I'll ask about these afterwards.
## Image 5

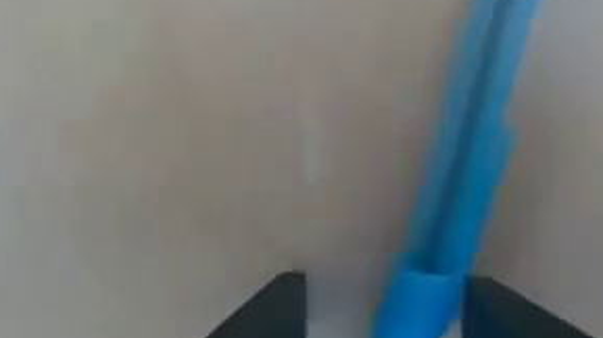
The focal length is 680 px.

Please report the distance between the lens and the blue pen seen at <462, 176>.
about 4.0 in
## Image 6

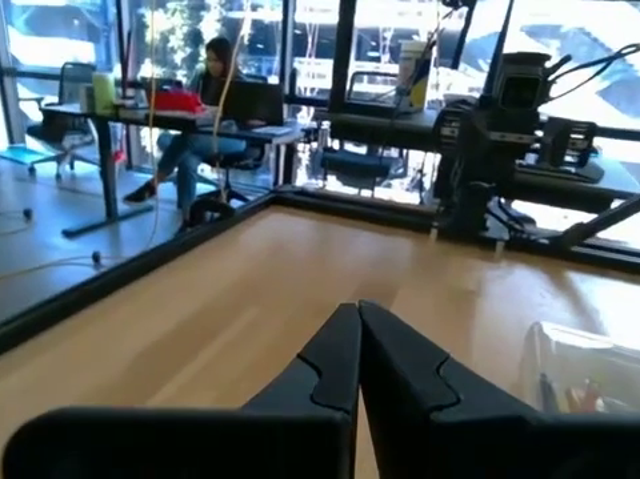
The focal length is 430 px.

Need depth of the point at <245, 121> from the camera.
about 104.0 in
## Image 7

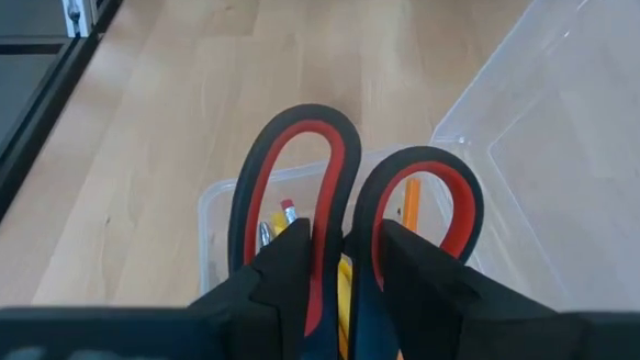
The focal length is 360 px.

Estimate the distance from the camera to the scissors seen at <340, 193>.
about 3.9 in
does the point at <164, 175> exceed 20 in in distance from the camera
no
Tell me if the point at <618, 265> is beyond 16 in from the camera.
no
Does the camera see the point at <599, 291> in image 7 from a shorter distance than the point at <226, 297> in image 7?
no
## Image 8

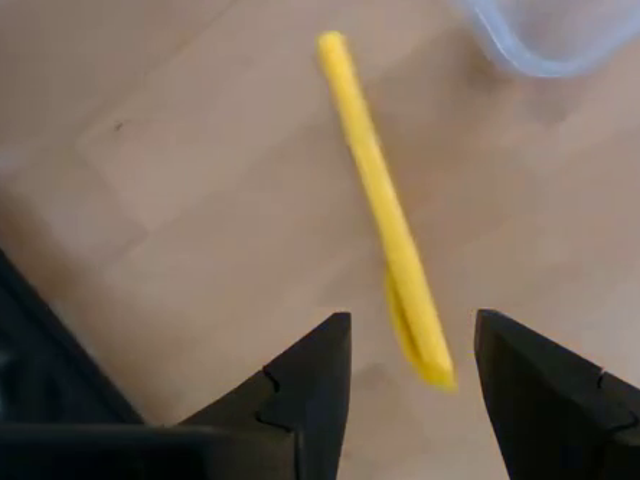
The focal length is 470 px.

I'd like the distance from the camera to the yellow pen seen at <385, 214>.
about 6.7 in
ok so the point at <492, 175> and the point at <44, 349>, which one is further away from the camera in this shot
the point at <44, 349>
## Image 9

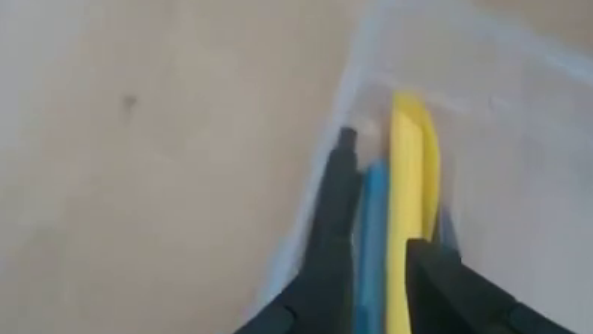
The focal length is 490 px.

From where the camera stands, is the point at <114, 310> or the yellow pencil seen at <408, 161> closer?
the point at <114, 310>
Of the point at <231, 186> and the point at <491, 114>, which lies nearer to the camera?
the point at <231, 186>
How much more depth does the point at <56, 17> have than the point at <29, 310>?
about 1.4 in
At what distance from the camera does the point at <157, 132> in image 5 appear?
about 4.2 in
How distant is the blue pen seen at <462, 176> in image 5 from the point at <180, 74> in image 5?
about 1.8 in
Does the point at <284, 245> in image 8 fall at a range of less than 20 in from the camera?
yes
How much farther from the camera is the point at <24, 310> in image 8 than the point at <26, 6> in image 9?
1.1 in
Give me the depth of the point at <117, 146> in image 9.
about 6.1 in
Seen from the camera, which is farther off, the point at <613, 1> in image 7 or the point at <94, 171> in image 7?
the point at <613, 1> in image 7
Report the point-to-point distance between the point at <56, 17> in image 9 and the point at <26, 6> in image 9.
about 0.4 in
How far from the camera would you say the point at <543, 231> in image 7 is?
about 8.0 in
